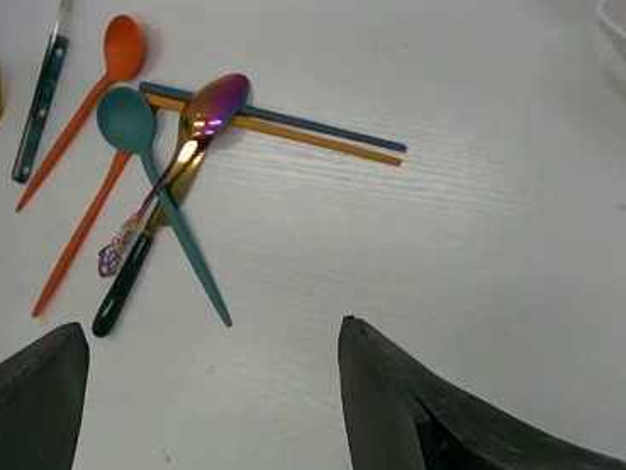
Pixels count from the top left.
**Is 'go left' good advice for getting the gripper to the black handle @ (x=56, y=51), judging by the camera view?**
Yes

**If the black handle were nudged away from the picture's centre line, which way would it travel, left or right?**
Left

